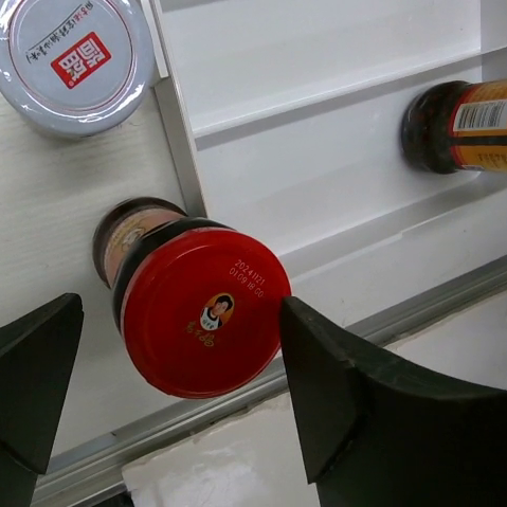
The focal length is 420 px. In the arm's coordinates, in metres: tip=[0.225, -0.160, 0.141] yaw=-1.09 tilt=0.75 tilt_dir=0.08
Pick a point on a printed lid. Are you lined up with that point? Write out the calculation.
Printed lid: pixel (202, 301)
Spot straight below the gripper: (178, 304)
Gap right in the image ~ 0.007 m
Gap up in the image ~ 0.002 m
Image right, in the arm's axes = (cos(yaw), sin(yaw)) = (cos(-1.09), sin(-1.09)) = (0.462, -0.887)
Image up, in the arm's axes = (-sin(yaw), cos(yaw)) = (0.887, 0.462)
Move = gap right * image right + gap up * image up = 0.007 * (0.462, -0.887) + 0.002 * (0.887, 0.462) = (0.005, -0.005) m
Goal = tip + move = (0.225, -0.160) + (0.005, -0.005) = (0.230, -0.165) m
Distance to move = sqrt(0.005**2 + (-0.005)**2) = 0.007 m
Lined up (within 0.02 m)? 0.007 < 0.02, so yes
